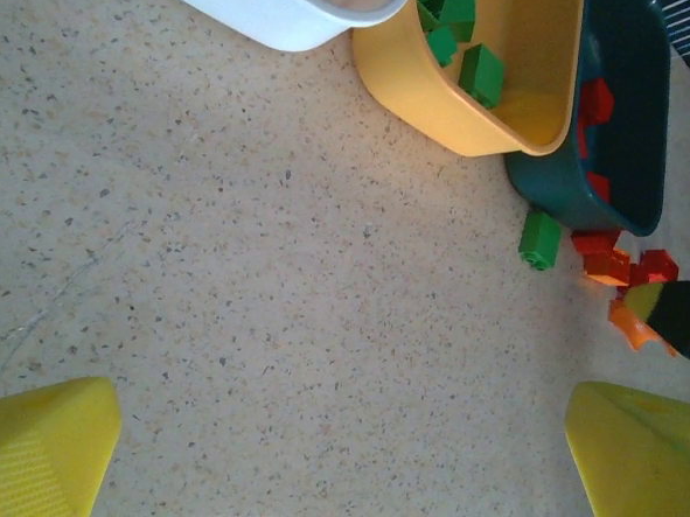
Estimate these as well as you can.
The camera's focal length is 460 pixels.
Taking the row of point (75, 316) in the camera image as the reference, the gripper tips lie below it.
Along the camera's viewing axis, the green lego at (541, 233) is 14.8 in out.
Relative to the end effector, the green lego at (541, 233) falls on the right.
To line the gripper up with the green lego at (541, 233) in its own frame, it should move 6.5 in right and 3.8 in down.
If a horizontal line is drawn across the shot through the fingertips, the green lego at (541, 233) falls above it.
